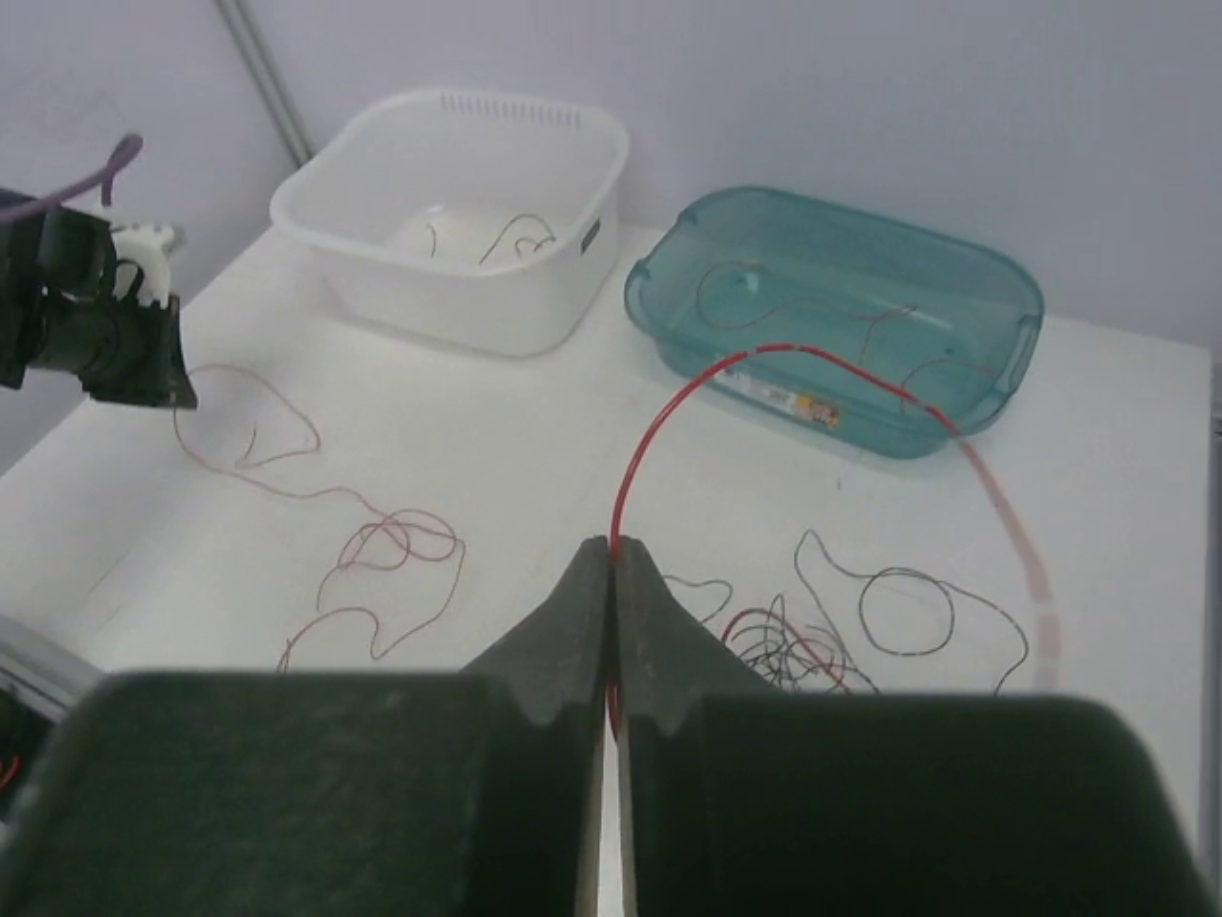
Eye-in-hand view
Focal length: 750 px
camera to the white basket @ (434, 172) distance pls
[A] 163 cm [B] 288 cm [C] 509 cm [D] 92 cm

D

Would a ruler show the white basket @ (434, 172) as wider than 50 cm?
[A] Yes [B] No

B

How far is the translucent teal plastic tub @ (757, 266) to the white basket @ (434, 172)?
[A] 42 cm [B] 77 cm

A

